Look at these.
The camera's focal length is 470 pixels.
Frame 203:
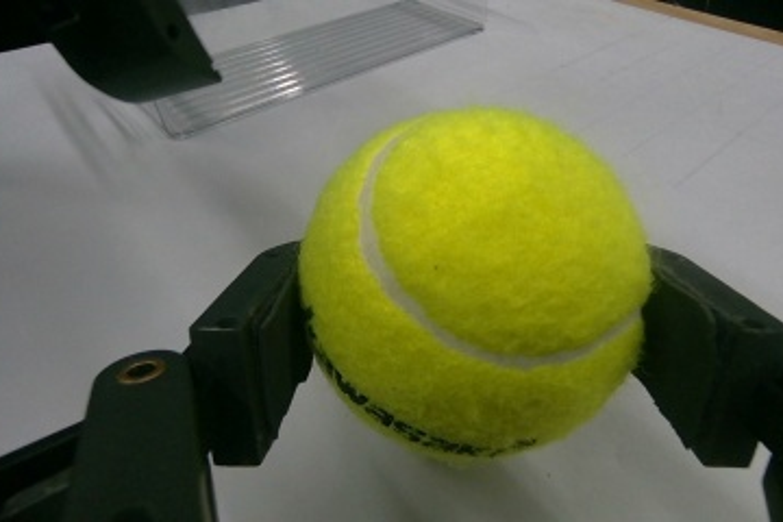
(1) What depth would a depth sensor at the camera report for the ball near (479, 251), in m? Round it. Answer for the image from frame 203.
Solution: 0.06
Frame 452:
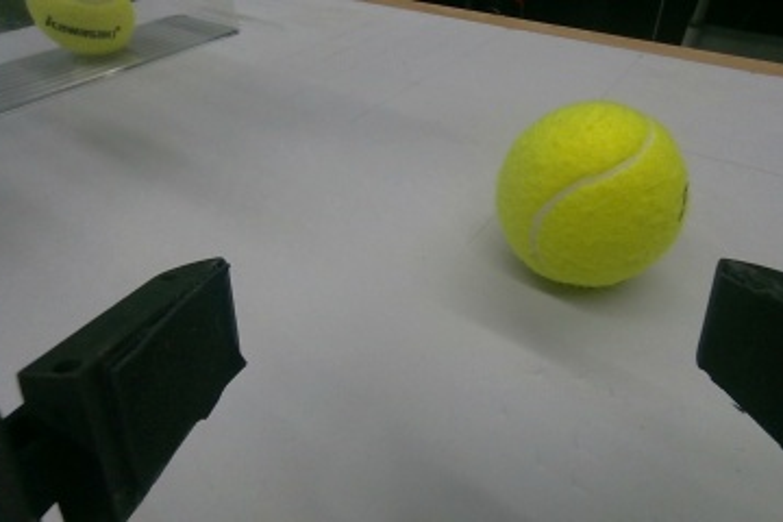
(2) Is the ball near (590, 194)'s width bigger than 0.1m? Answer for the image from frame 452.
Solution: no
